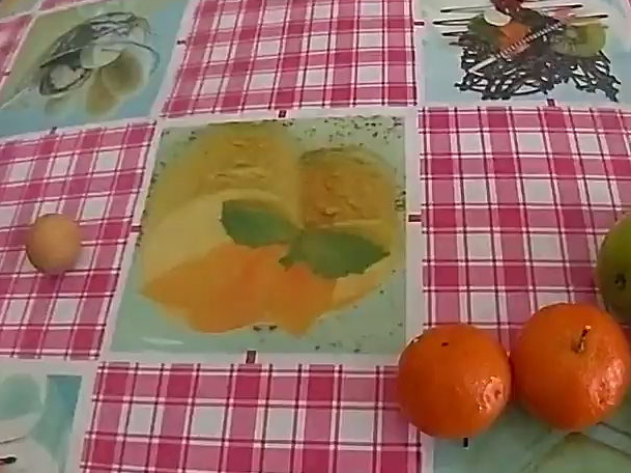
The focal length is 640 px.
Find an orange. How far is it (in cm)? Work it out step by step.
Pixel: (451, 371)
Edge pixels: (397, 380), (511, 380)
Size in the image = 511 - 397 = 114 px
Actual size ≈ 3.5 cm
Distance = focal length × actual size / size in the image = 640 × 3.5 / 114 = 19.6 cm
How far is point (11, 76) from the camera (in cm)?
33.7
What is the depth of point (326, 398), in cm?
22.1
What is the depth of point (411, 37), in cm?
30.0
